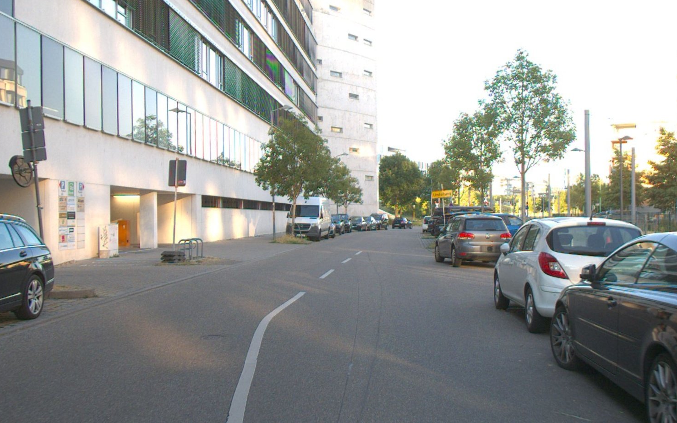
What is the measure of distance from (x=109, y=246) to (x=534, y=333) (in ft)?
57.4

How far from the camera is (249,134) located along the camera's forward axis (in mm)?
47568

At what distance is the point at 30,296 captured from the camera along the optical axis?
1050cm

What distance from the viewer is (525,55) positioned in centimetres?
2734

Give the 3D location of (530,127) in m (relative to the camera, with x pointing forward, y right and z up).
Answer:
(27.72, 7.17, 3.02)

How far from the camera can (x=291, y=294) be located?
14.3 meters

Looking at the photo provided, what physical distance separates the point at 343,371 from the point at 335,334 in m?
2.27

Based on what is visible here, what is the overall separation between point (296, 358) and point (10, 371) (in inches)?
114

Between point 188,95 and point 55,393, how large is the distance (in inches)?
1153

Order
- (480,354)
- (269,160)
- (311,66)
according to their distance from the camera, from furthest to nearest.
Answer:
(311,66), (269,160), (480,354)

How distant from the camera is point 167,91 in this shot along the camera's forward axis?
3145 centimetres

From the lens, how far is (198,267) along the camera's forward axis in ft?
68.9

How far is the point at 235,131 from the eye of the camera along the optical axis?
143 ft

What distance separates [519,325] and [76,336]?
6040 millimetres

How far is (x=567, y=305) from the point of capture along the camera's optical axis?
7.77 m

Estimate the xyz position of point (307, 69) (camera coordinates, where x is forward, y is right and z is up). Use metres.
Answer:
(75.65, -3.19, 13.86)

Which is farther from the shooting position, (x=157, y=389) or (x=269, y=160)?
(x=269, y=160)

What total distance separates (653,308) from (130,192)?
2729 centimetres

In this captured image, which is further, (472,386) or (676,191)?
(676,191)

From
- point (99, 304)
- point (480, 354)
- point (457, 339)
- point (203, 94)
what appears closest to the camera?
point (480, 354)

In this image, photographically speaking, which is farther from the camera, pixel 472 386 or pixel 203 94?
pixel 203 94

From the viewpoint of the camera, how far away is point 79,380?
694 cm

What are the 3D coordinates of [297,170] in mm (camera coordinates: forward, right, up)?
(38959, -2138, 2074)
